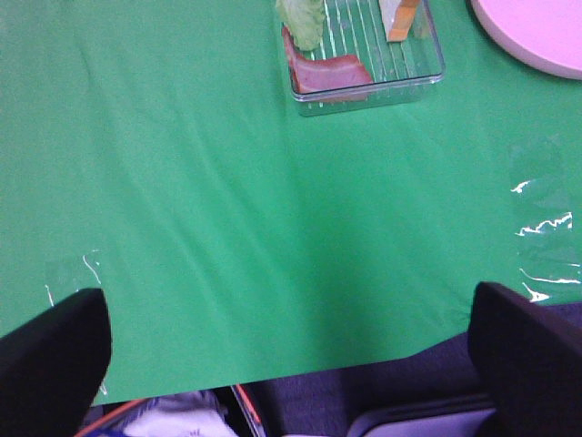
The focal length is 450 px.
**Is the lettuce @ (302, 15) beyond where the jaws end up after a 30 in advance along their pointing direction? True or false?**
false

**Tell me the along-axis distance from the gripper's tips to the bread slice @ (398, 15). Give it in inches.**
13.7 in

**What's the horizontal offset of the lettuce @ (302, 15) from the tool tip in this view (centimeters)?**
1.9 cm to the right

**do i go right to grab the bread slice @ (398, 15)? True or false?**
true

